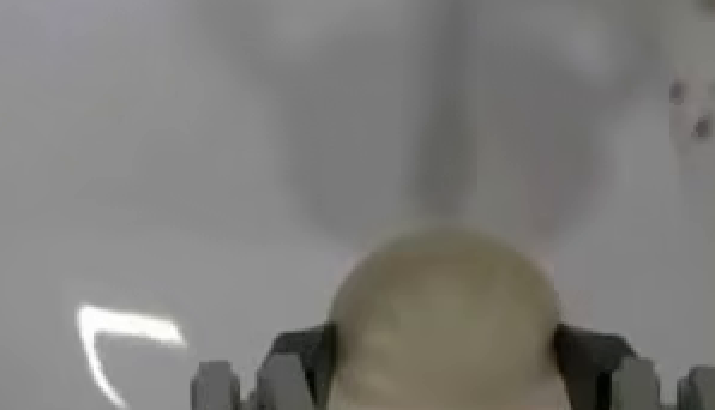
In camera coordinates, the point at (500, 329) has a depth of 22 centimeters.
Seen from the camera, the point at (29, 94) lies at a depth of 32 centimeters.
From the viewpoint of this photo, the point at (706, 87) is 33 centimeters away.
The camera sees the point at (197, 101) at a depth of 32 centimeters.
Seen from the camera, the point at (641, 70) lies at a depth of 33 centimeters.
